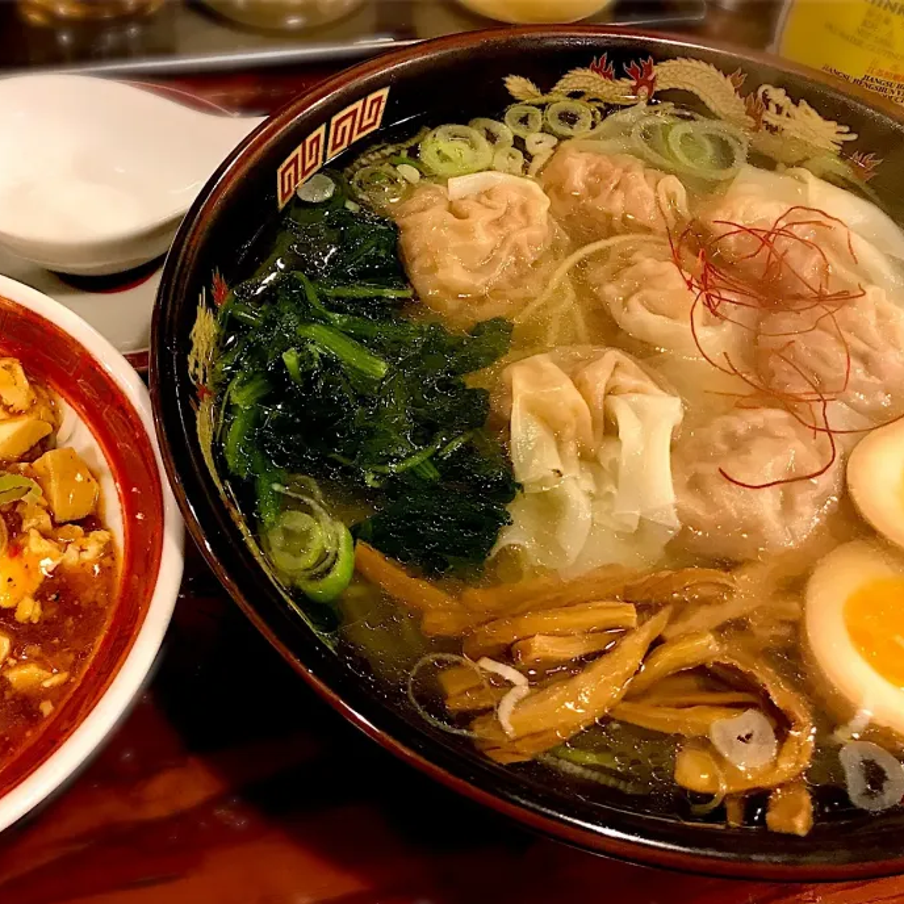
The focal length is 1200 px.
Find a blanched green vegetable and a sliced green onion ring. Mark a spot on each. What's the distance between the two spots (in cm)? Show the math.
Blanched green vegetable: pixel (356, 405), depth ≈ 27.6 cm
Sliced green onion ring: pixel (310, 544), depth ≈ 25.8 cm
Gap across the image ≈ 3.3 cm
Depth gap = 27.6 - 25.8 = 1.8 cm
Distance = √(gap across the image² + depth gap²) = √(3.3² + 1.8²) = 3.8 cm
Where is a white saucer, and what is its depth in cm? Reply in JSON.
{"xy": [74, 292], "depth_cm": 33.1}
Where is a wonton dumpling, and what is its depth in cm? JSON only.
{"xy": [589, 460], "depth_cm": 28.0}
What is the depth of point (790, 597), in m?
0.264
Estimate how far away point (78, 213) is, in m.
0.343
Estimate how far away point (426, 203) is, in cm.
31.1
